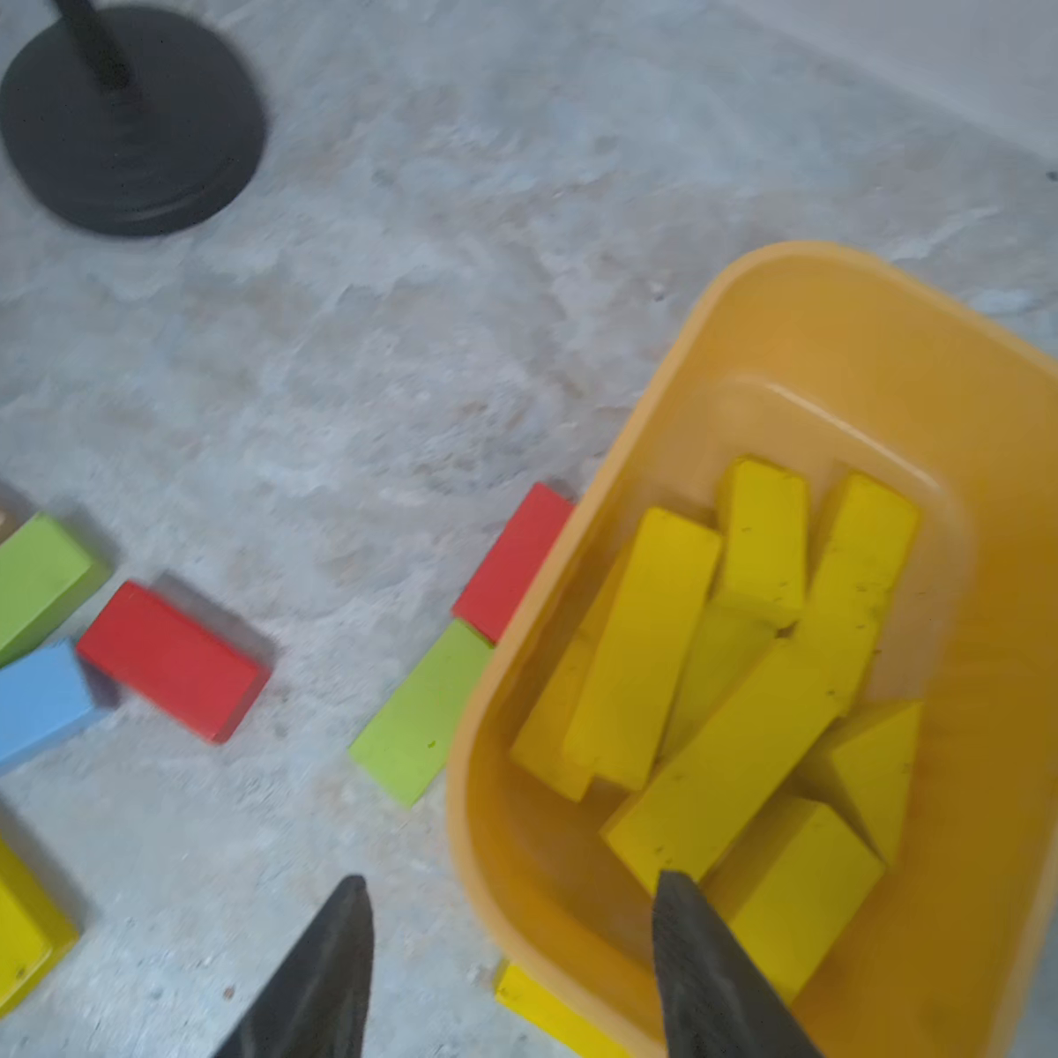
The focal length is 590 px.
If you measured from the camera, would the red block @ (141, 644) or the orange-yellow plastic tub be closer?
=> The red block
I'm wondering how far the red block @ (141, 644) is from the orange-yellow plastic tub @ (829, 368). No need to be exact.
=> Approximately 11 inches
